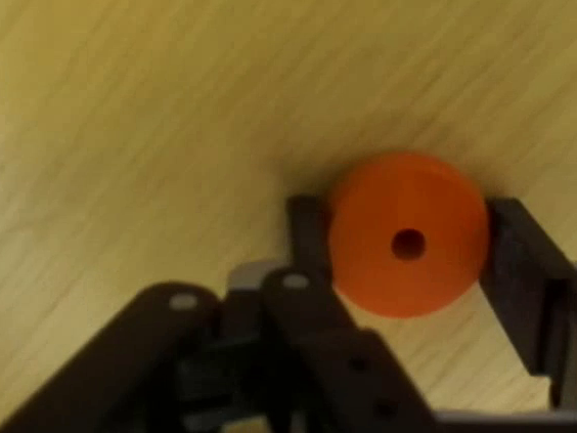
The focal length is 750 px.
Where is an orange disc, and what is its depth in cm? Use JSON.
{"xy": [410, 219], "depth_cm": 15.9}
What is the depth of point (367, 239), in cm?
15.9
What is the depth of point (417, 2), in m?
0.16
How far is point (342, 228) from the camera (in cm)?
15.9
